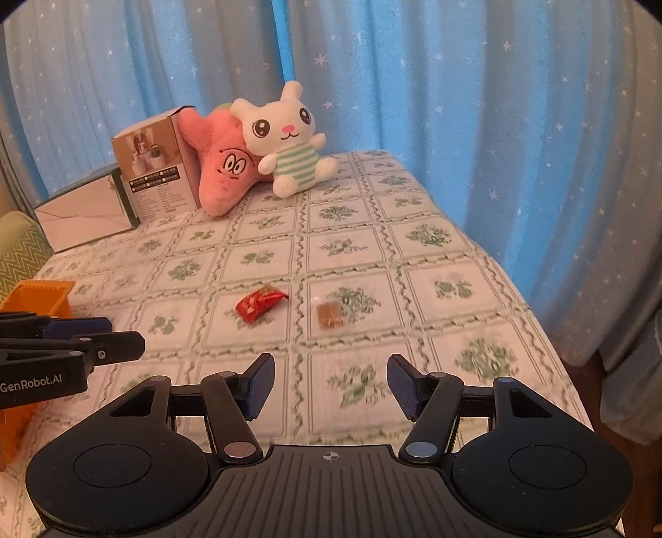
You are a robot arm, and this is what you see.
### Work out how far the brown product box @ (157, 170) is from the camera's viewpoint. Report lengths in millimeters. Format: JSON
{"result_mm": 452}

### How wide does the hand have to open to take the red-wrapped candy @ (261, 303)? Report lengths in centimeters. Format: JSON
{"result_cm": 2.4}

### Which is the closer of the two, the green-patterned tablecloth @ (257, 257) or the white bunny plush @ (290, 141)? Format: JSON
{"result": "green-patterned tablecloth"}

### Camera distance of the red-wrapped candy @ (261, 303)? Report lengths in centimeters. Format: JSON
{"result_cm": 28.6}

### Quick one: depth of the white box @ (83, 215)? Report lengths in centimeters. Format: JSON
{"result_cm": 45.9}

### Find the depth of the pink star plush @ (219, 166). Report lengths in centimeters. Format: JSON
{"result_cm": 46.0}

